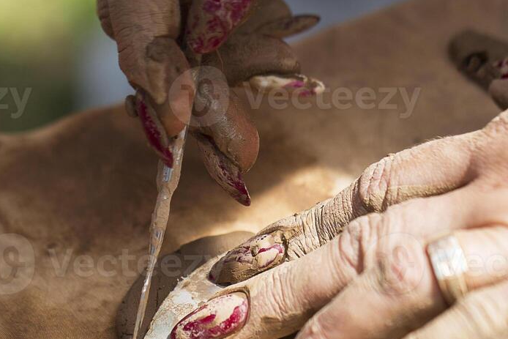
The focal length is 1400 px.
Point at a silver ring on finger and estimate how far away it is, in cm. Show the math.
Location: (450, 269)
Edge pixels: (443, 237), (456, 302)
Size in the image = √((456 − 443)² + (302 − 237)²) = 66 px
Physical size ≈ 1.8 cm
Depth = focal length × physical size / size in the image = 1400 × 1.8 / 66 = 38.2 cm
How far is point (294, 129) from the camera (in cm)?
52.7
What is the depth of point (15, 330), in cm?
45.0
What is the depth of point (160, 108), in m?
0.428
